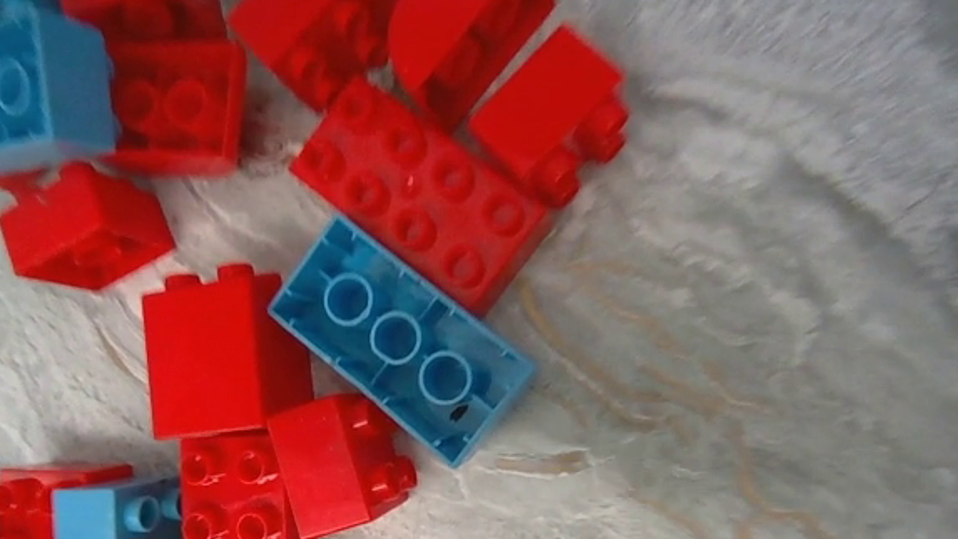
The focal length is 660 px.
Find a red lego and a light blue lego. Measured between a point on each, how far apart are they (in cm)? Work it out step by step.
Red lego: at (559, 116), depth ≈ 14.6 cm
Light blue lego: at (116, 529), depth ≈ 16.9 cm
Gap across the image ≈ 14.9 cm
Depth gap = 16.9 - 14.6 = 2.3 cm
Total distance = sqrt(gap across the image^2 + depth gap^2) = sqrt(14.9^2 + 2.3^2) = 15.1 cm
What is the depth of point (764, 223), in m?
0.164
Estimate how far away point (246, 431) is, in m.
0.174
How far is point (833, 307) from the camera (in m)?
0.160
